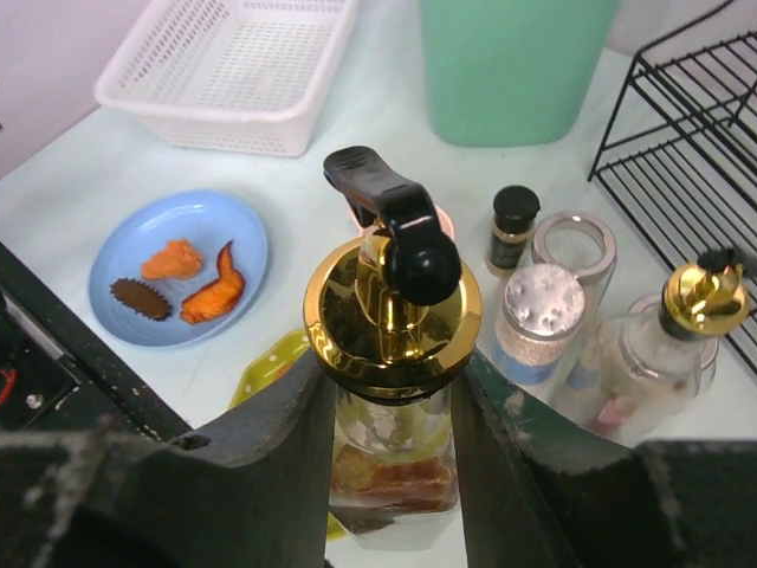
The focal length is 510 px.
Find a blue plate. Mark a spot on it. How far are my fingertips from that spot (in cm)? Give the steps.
Where the fingertips would meet: pixel (395, 344), depth ~ 14.9 cm
Blue plate: pixel (202, 215), depth ~ 59.5 cm
Forward = object depth - fingertip depth = 59.5 - 14.9 = 44.6 cm
Right of the fingertips ~ -22.7 cm
Down from the fingertips ~ -9.9 cm
Straight-line distance = sqrt(forward**2 + right**2 + down**2) = sqrt(44.6**2 + (-22.7)**2 + (-9.9)**2) = 51.0 cm
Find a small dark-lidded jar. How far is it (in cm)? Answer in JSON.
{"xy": [516, 200], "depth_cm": 45.6}
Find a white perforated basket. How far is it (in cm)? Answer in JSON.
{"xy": [220, 70], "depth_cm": 72.9}
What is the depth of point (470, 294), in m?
0.105
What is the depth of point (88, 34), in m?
0.724
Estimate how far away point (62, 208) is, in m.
0.632
